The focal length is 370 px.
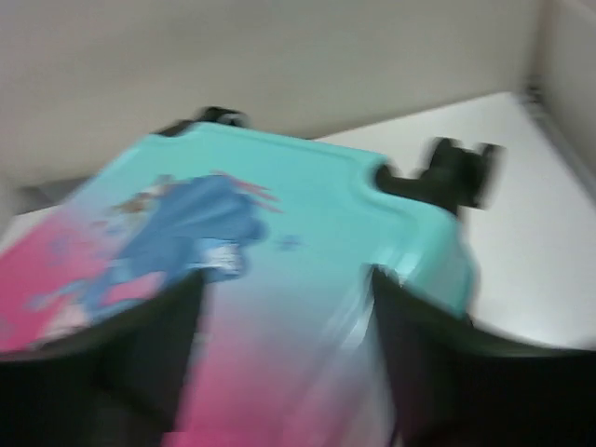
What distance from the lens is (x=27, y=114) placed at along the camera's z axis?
735 millimetres

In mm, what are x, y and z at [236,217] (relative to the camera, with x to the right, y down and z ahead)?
(-47, -6, 273)

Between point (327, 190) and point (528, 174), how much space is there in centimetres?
38.5

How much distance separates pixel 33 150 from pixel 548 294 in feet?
3.245

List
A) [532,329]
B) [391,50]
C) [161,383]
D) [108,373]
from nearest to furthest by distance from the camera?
[108,373] → [161,383] → [532,329] → [391,50]

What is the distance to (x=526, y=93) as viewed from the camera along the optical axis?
2.023 ft

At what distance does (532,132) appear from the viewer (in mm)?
553

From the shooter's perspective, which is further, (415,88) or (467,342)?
(415,88)

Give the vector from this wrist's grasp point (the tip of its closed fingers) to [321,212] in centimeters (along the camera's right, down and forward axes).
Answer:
(2.0, -2.8, 10.5)

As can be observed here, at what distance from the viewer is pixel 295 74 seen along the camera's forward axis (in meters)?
0.660

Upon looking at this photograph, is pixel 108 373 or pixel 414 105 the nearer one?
pixel 108 373

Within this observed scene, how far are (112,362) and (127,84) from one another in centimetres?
73.2

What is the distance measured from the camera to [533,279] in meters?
0.413

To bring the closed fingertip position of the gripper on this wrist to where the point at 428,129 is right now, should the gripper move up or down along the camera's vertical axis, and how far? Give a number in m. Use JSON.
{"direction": "up", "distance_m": 0.181}

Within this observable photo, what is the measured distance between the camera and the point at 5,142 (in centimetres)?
79.1

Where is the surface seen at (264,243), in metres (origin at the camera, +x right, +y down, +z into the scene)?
(-0.024, 0.012, 0.251)

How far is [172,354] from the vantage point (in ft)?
0.336

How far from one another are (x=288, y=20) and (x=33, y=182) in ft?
2.403

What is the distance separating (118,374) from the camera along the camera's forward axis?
0.242 feet

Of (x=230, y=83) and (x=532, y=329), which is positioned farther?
(x=230, y=83)

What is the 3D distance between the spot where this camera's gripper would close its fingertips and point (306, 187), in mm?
134

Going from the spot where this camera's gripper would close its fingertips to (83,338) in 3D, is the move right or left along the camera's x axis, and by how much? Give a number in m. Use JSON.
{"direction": "left", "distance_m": 0.043}

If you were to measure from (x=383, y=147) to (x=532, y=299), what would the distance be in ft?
1.069

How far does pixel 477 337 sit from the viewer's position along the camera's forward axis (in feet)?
0.255

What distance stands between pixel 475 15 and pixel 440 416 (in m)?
0.674

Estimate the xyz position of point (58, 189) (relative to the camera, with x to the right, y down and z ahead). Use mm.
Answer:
(-566, -86, 853)

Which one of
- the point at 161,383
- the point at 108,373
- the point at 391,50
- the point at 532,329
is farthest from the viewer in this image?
the point at 391,50
